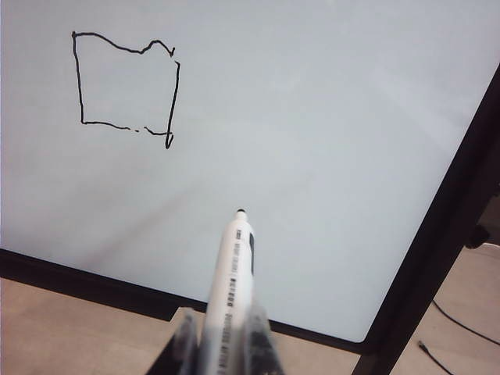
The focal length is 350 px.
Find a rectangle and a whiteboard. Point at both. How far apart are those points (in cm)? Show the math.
Rectangle: at (124, 87), depth ≈ 31.2 cm
Whiteboard: at (312, 116), depth ≈ 29.7 cm
Difference in the image plane ≈ 16.5 cm
Depth difference = 31.2 - 29.7 = 1.5 cm
Distance = √(difference in the image plane² + depth difference²) = √(16.5² + 1.5²) = 16.6 cm
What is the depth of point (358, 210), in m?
0.328
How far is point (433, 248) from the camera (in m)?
0.323
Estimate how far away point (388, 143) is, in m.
0.297
